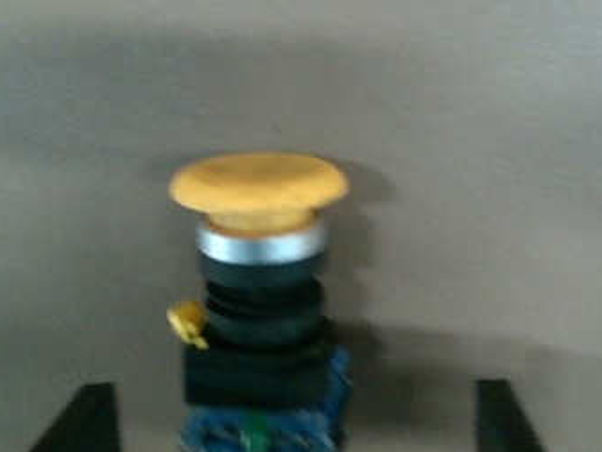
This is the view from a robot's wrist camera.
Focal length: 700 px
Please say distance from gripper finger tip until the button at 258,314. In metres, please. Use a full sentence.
The distance from the fingertips to the button at 258,314 is 0.026 metres.
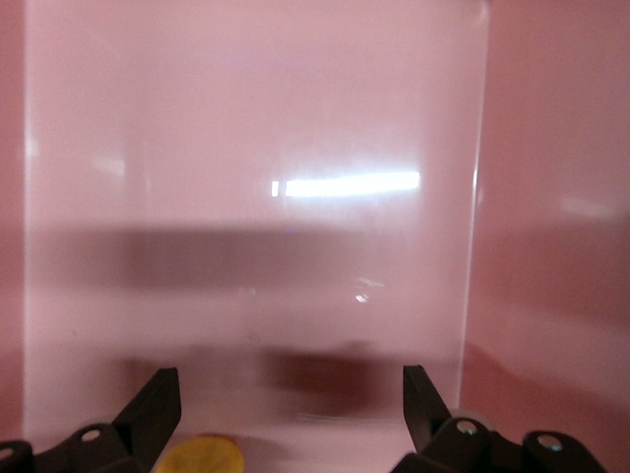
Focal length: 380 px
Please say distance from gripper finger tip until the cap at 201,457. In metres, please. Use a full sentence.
The distance from the fingertips to the cap at 201,457 is 0.067 metres.
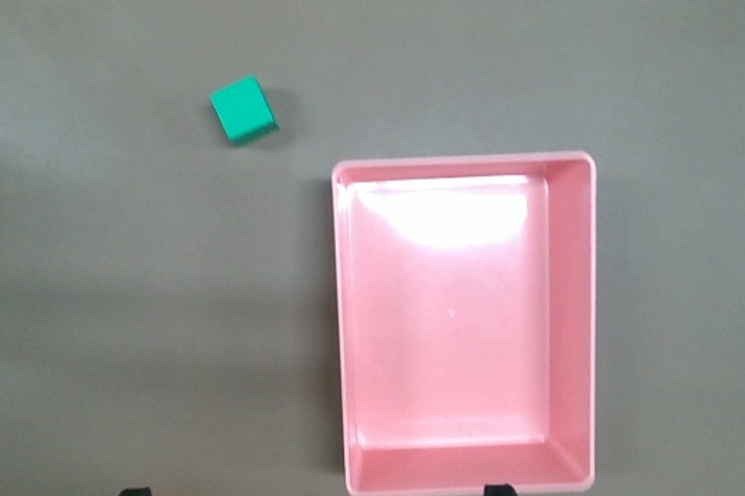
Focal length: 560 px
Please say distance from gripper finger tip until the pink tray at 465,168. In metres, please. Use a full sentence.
The distance from the fingertips to the pink tray at 465,168 is 0.442 metres.
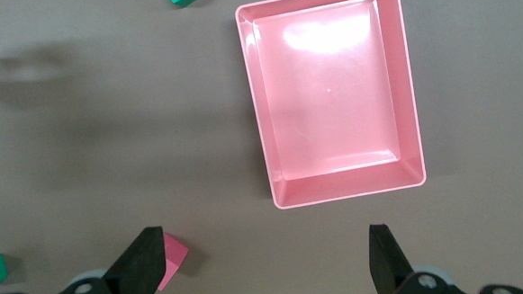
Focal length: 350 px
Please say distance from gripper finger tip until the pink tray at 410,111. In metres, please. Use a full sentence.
The distance from the fingertips to the pink tray at 410,111 is 0.436 metres.
